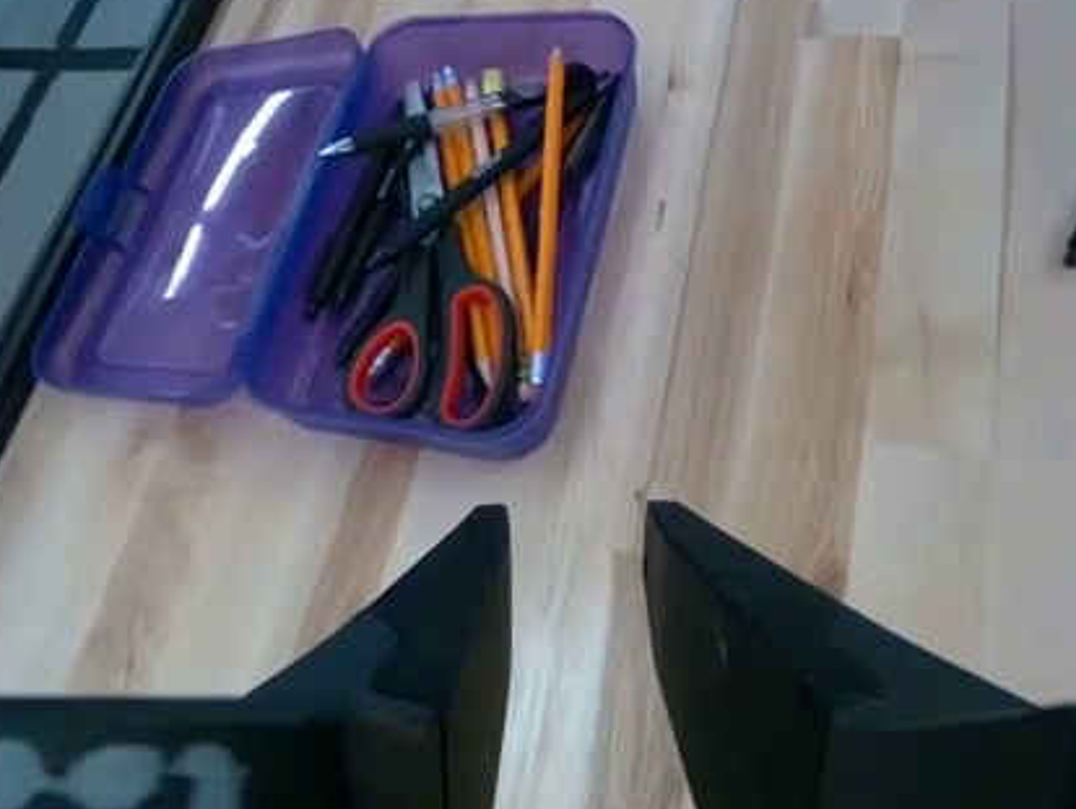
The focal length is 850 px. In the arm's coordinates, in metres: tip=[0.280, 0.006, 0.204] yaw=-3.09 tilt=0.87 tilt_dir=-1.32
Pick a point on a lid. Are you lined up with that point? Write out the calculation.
Lid: pixel (185, 217)
Where the gripper would land if lowered vertically: (680, 735)
Gap right in the picture ~ -0.239 m
Gap up in the picture ~ 0.269 m
Picture right, in the arm's axes = (cos(yaw), sin(yaw)) = (cos(-3.09), sin(-3.09)) = (-0.999, -0.052)
Picture up, in the arm's axes = (-sin(yaw), cos(yaw)) = (0.052, -0.999)
Move = gap right * picture right + gap up * picture up = -0.239 * (-0.999, -0.052) + 0.269 * (0.052, -0.999) = (0.253, -0.256) m
Goal = tip + move = (0.280, 0.006) + (0.253, -0.256) = (0.533, -0.250) m
Length of the move = sqrt(0.253**2 + (-0.256)**2) = 0.360 m
Lined up (within 0.02 m)? 0.360 >= 0.02, so no
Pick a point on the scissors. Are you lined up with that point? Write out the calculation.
Scissors: pixel (411, 375)
Where the gripper would land if lowered vertically: (680, 735)
Gap right in the picture ~ -0.094 m
Gap up in the picture ~ 0.138 m
Picture right, in the arm's axes = (cos(yaw), sin(yaw)) = (cos(-3.09), sin(-3.09)) = (-0.999, -0.052)
Picture up, in the arm's axes = (-sin(yaw), cos(yaw)) = (0.052, -0.999)
Move = gap right * picture right + gap up * picture up = -0.094 * (-0.999, -0.052) + 0.138 * (0.052, -0.999) = (0.101, -0.133) m
Goal = tip + move = (0.280, 0.006) + (0.101, -0.133) = (0.381, -0.127) m
Length of the move = sqrt(0.101**2 + (-0.133)**2) = 0.167 m
Lined up (within 0.02 m)? 0.167 >= 0.02, so no
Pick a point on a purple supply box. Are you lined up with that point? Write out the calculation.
Purple supply box: pixel (175, 326)
Where the gripper would land if lowered vertically: (680, 735)
Gap right in the picture ~ -0.232 m
Gap up in the picture ~ 0.198 m
Picture right, in the arm's axes = (cos(yaw), sin(yaw)) = (cos(-3.09), sin(-3.09)) = (-0.999, -0.052)
Picture up, in the arm's axes = (-sin(yaw), cos(yaw)) = (0.052, -0.999)
Move = gap right * picture right + gap up * picture up = -0.232 * (-0.999, -0.052) + 0.198 * (0.052, -0.999) = (0.242, -0.186) m
Goal = tip + move = (0.280, 0.006) + (0.242, -0.186) = (0.522, -0.180) m
Length of the move = sqrt(0.242**2 + (-0.186)**2) = 0.305 m
Lined up (within 0.02 m)? 0.305 >= 0.02, so no
